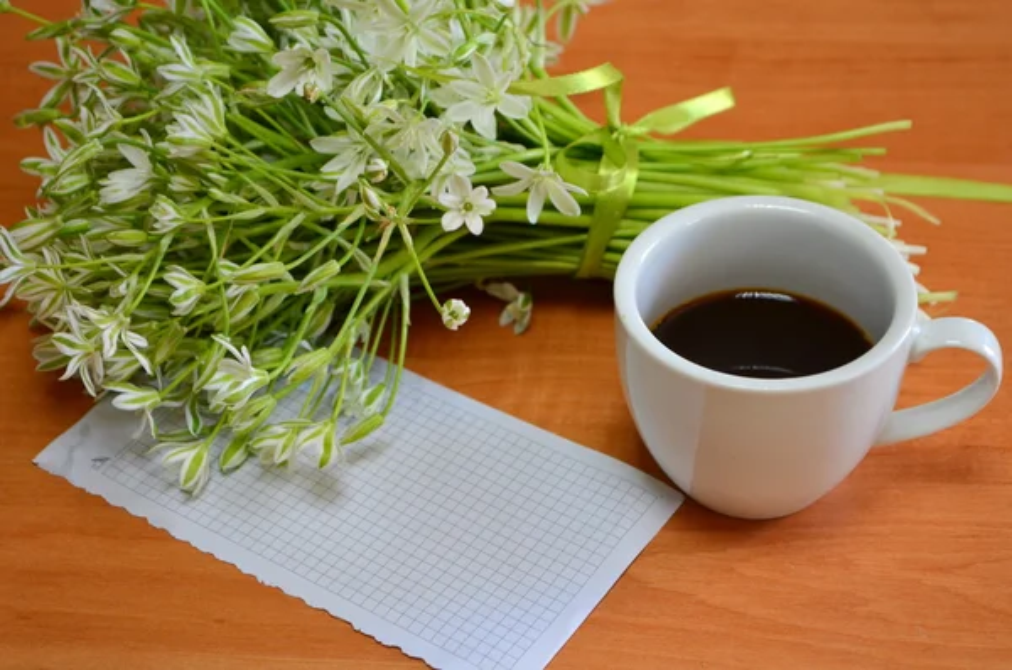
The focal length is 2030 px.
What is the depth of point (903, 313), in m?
0.542
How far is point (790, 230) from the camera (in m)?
0.579
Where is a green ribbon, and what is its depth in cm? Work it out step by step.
Position in the image: (614, 147)
Endpoints: (577, 275), (623, 76)
Apparent size = √((623 - 577)² + (275 - 76)²) = 204 px
Actual size ≈ 6.2 cm
Depth = focal length · actual size / apparent size = 2030 · 6.2 / 204 = 61.7 cm
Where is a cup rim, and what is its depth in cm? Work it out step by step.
Position in the image: (742, 206)
Endpoints: (614, 284), (915, 304)
Apparent size = √((915 - 614)² + (304 - 284)²) = 302 px
Actual size ≈ 8.2 cm
Depth = focal length · actual size / apparent size = 2030 · 8.2 / 302 = 55.1 cm
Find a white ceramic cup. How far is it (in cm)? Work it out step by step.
Position in the image: (780, 416)
Endpoints: (618, 328), (995, 389)
Apparent size = √((995 - 618)² + (389 - 328)²) = 382 px
Actual size ≈ 10.4 cm
Depth = focal length · actual size / apparent size = 2030 · 10.4 / 382 = 55.3 cm
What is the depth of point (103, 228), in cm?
58.7
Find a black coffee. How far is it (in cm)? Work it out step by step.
Position in the image: (763, 335)
Endpoints: (655, 326), (871, 341)
Apparent size = √((871 - 655)² + (341 - 326)²) = 217 px
Actual size ≈ 6.1 cm
Depth = focal length · actual size / apparent size = 2030 · 6.1 / 217 = 57.1 cm
